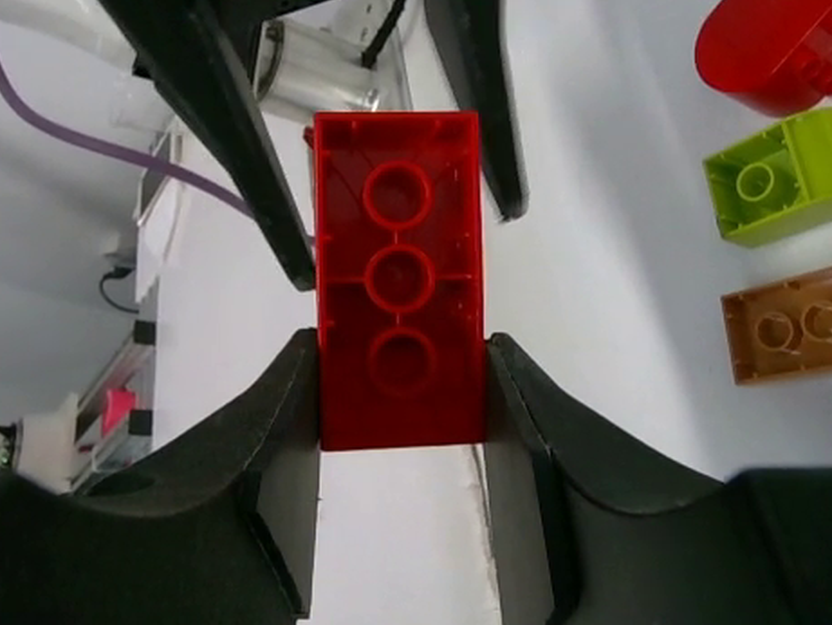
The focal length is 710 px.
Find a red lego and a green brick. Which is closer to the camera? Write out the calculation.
Red lego: pixel (396, 174), depth ≈ 13.6 cm
Green brick: pixel (805, 172), depth ≈ 22.2 cm
Comparison: 13.6 < 22.2
Answer: red lego
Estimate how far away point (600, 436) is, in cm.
9.0
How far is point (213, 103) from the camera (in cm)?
14.3
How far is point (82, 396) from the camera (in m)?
1.01
